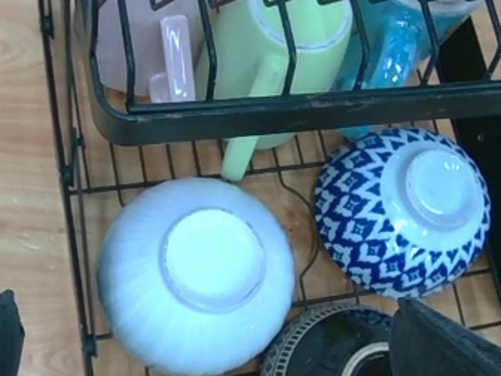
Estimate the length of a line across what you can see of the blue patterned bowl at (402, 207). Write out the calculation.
Real span ≈ 10.2 cm
Opposite edges: (329, 252), (479, 170)
Span in pixels = √((479 − 329)² + (252 − 170)²) = 171 px
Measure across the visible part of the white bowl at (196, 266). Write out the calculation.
Real span ≈ 10.8 cm
Opposite edges: (97, 277), (293, 277)
Span in pixels = 293 − 97 = 196 px
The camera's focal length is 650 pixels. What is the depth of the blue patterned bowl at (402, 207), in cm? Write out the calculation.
Distance = focal length × real span / span in pixels = 650 × 10.2 / 171 = 38.8 cm
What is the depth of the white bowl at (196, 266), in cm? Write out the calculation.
Distance = focal length × real span / span in pixels = 650 × 10.8 / 196 = 35.8 cm
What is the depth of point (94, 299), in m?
0.401
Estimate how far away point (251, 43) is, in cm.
33.7
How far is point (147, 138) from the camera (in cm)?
17.5
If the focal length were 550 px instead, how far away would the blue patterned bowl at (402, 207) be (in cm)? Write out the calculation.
Distance = focal length × real span / span in pixels = 550 × 10.2 / 171 = 32.8 cm
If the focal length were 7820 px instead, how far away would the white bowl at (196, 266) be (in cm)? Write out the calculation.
Distance = focal length × real span / span in pixels = 7820 × 10.8 / 196 = 430.9 cm
